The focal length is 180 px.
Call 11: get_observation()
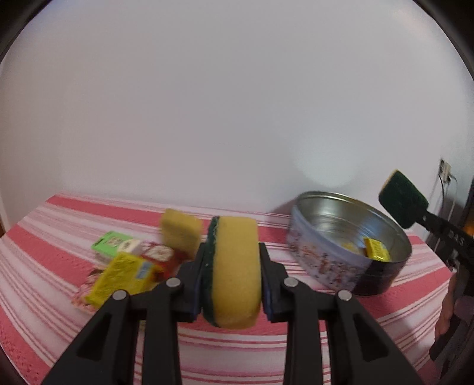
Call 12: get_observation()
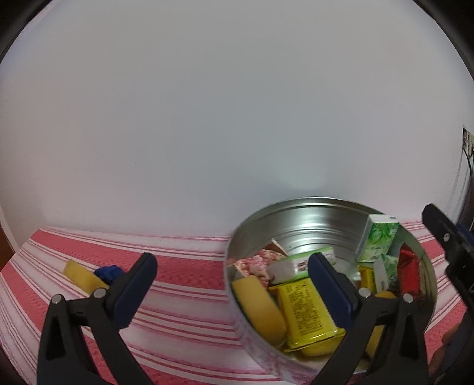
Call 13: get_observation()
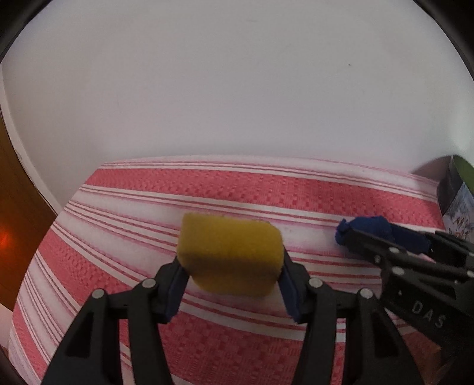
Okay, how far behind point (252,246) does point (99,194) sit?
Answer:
Approximately 15.7 centimetres
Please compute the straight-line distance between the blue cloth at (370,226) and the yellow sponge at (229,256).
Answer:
Approximately 12.2 centimetres
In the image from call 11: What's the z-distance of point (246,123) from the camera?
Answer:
Approximately 31.7 centimetres
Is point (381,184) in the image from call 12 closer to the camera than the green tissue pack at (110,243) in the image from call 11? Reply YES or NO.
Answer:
NO
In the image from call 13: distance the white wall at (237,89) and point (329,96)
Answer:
Approximately 11.6 centimetres
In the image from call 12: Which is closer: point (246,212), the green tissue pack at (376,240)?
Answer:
The green tissue pack at (376,240)
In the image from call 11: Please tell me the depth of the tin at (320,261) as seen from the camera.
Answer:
Approximately 21.4 centimetres
